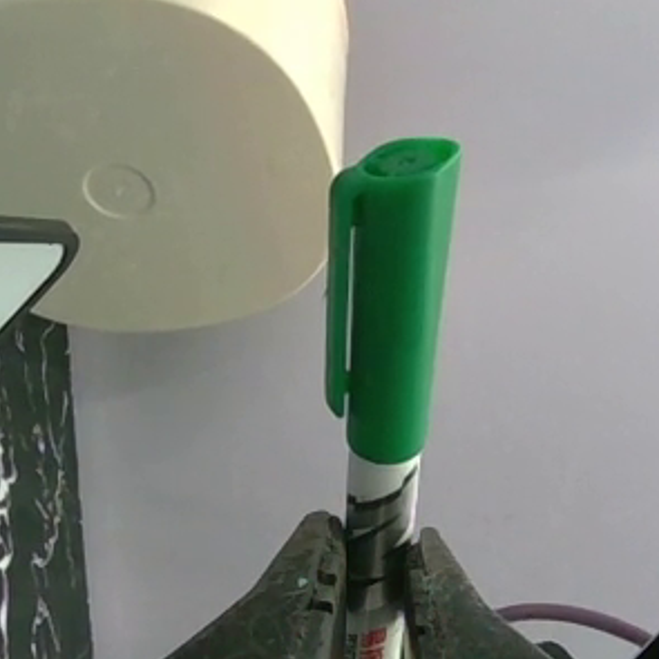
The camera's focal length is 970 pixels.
- When the white barrel near (112, 86) and the green cap near (389, 197) are slid together sideways, which edge of the white barrel near (112, 86) makes contact, right or left?
A. right
B. left
- A. right
- Would moving the white barrel near (112, 86) leftward in the camera view bring it horizontally closer to the green cap near (389, 197)?
A. no
B. yes
- A. no
